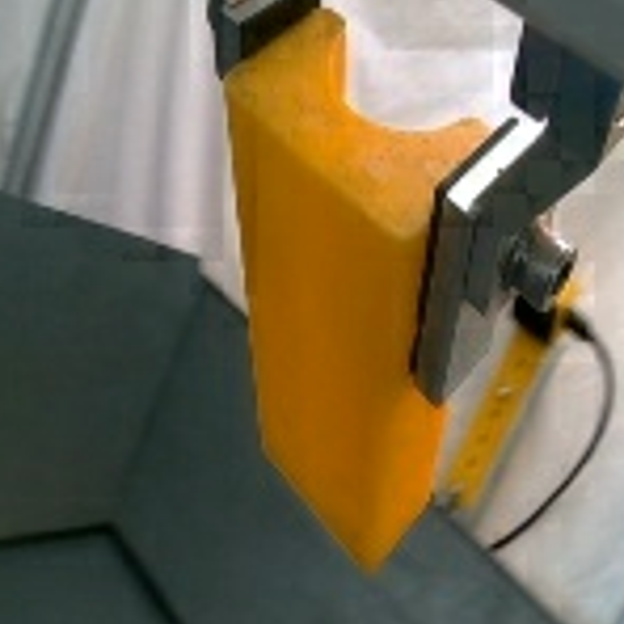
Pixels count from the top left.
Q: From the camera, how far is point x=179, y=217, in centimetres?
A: 83 cm.
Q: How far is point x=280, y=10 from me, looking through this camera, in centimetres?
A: 14 cm.
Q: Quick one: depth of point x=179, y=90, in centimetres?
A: 86 cm.
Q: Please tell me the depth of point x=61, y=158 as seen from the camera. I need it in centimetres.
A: 97 cm.
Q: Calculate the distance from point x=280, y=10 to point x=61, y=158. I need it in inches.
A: 36 in.
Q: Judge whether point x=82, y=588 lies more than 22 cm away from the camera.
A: Yes.
